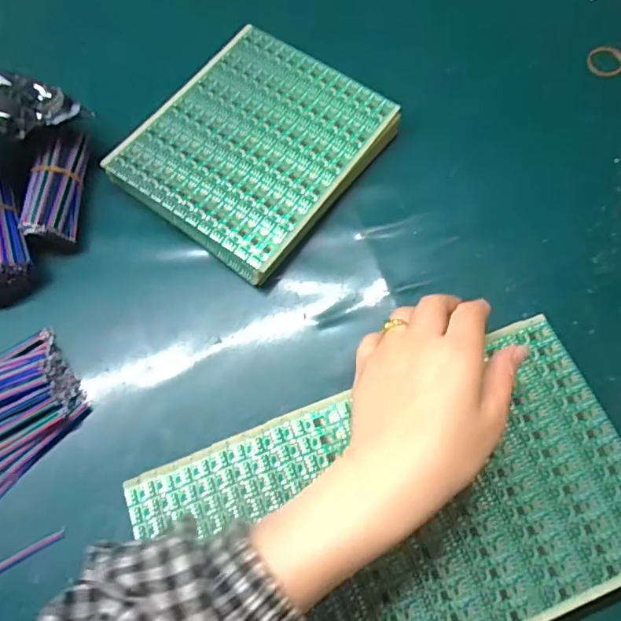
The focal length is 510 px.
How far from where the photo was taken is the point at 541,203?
1.414 ft

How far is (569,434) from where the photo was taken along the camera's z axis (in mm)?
331

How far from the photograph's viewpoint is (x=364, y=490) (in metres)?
0.249

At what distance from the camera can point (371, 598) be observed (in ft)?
0.968

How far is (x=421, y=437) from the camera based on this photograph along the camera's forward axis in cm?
25.6

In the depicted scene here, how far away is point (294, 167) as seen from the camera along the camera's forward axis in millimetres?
409

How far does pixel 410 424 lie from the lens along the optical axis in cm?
26.1

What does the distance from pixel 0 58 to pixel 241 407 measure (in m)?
0.536

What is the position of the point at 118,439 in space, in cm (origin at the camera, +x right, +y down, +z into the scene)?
(-13.1, 8.8, 34.8)

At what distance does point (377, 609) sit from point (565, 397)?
0.593 feet

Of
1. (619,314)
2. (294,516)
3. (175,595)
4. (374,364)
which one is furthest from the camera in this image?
(619,314)

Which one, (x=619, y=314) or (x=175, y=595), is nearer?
(x=175, y=595)

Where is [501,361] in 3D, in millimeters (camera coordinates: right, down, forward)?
(113, 31, 301)

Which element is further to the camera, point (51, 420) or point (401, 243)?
point (401, 243)

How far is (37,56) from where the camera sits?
2.062ft

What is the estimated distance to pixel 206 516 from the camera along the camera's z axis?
324mm

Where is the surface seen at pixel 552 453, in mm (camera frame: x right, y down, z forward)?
(156, 92, 327)

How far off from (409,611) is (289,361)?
17.5 centimetres

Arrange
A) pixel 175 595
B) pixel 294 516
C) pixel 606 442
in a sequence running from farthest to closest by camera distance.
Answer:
pixel 606 442
pixel 294 516
pixel 175 595

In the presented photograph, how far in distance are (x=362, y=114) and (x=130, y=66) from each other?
0.445 m

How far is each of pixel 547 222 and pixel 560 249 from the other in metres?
0.026

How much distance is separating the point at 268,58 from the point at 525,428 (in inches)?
14.42

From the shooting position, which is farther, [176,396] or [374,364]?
[176,396]
